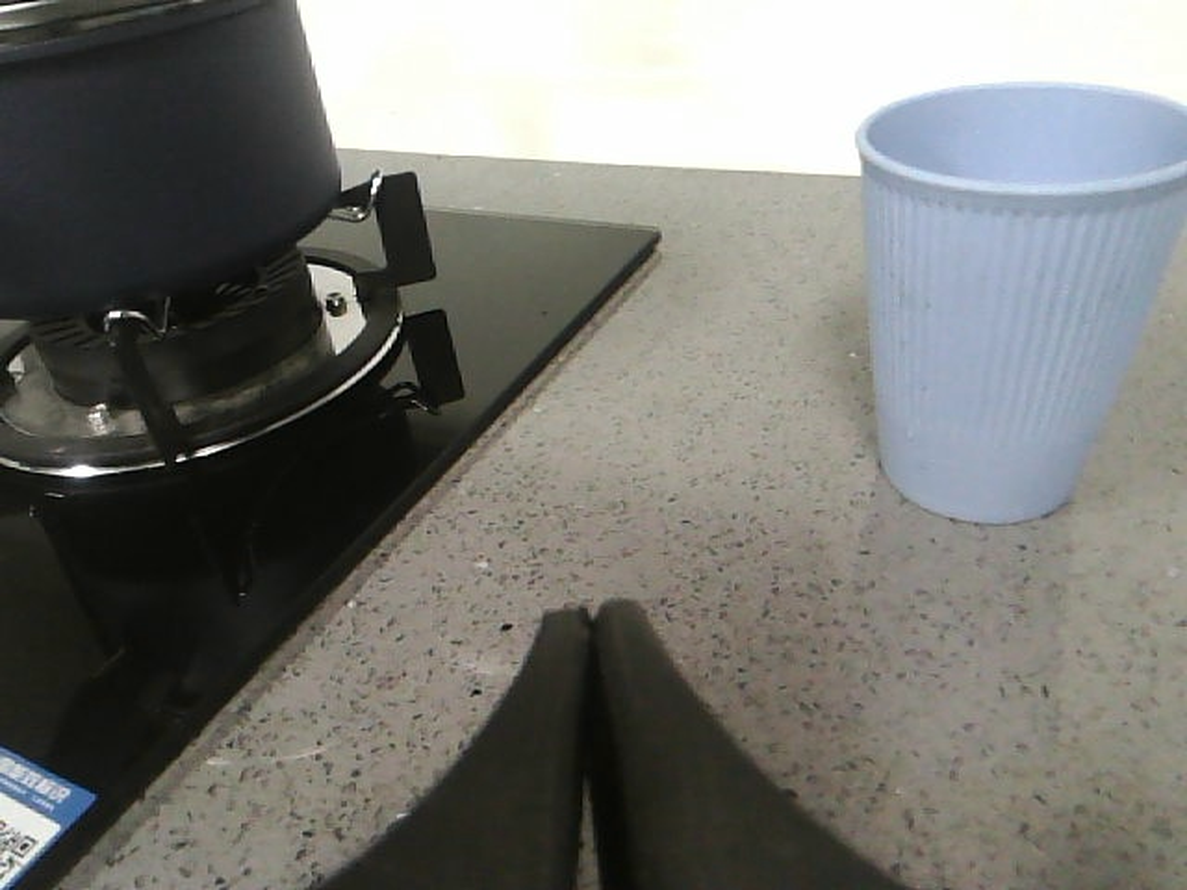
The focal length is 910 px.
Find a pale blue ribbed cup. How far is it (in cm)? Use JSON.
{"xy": [1028, 203], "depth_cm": 19.9}
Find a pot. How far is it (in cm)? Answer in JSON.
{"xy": [167, 147], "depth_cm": 28.5}
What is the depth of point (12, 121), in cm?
26.2
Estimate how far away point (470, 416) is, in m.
0.335
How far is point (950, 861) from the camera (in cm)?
18.7
